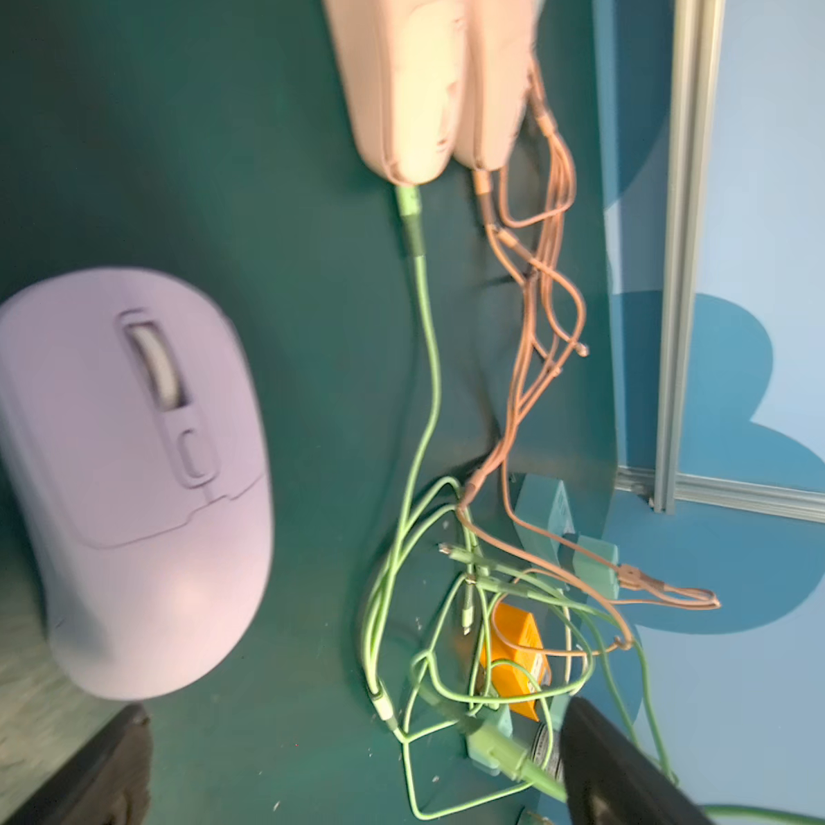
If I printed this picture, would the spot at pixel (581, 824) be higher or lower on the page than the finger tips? In the picture, the spot at pixel (581, 824) appears lower than the finger tips.
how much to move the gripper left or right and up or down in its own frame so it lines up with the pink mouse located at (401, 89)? It's 0.6 inches to the right and 4.6 inches up in the gripper's frame.
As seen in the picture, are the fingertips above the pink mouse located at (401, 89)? No.
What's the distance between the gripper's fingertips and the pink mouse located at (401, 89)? 6.9 inches away.
